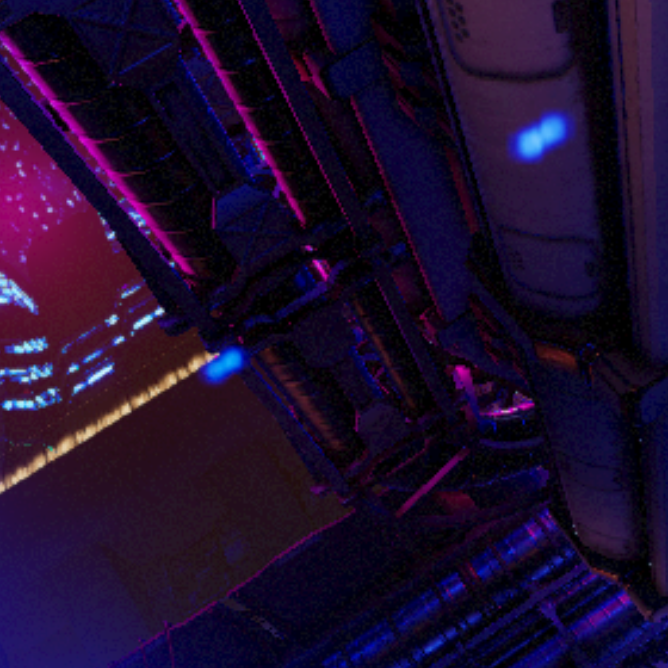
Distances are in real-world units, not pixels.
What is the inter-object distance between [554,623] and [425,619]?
351cm

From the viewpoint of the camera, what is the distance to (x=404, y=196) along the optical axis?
30.9ft

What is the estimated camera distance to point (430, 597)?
2218 centimetres

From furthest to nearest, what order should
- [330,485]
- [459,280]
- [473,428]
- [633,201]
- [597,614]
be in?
1. [597,614]
2. [473,428]
3. [330,485]
4. [459,280]
5. [633,201]

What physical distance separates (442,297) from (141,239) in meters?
4.85

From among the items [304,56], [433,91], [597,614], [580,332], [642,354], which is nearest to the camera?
[642,354]

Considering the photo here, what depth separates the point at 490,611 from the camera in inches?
856

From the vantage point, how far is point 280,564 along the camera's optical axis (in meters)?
19.3

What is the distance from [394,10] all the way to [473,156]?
3.58 meters

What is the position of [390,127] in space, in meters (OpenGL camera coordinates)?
(0.66, 2.41, -8.57)

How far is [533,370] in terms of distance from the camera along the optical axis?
616cm

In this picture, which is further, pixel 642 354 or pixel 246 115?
pixel 246 115

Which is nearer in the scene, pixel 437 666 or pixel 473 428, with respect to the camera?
pixel 473 428

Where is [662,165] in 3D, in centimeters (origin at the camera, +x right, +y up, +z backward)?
(148, 77, -333)

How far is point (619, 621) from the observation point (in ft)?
66.2

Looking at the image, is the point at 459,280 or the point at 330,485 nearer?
the point at 459,280

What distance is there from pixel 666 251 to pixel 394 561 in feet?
63.7

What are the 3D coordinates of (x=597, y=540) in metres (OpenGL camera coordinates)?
(2.99, -2.28, -8.76)

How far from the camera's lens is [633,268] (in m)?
4.06

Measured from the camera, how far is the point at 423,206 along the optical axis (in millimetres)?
9678

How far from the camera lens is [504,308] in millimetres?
5424

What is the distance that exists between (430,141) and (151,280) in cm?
368

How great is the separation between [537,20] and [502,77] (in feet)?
1.24
